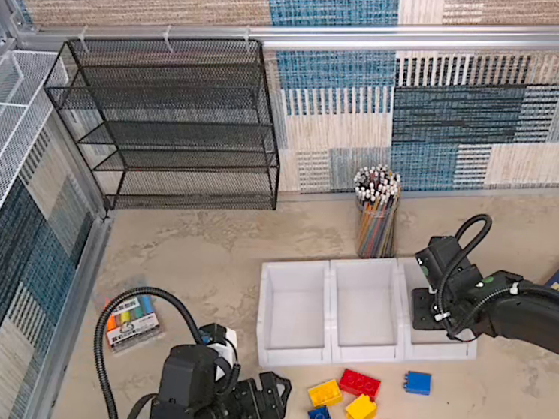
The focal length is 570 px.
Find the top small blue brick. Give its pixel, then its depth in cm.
(415, 383), 94.5 cm
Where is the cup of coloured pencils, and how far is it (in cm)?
(378, 188), 98.1 cm
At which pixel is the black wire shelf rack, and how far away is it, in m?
(161, 124), 1.122 m
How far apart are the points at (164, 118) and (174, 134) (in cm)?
3.6
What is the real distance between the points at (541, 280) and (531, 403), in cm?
25.3
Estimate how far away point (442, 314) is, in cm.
74.5
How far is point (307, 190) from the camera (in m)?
1.257
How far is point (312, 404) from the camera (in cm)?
90.9
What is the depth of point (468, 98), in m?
1.094
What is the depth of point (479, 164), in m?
1.218
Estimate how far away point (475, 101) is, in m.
1.100
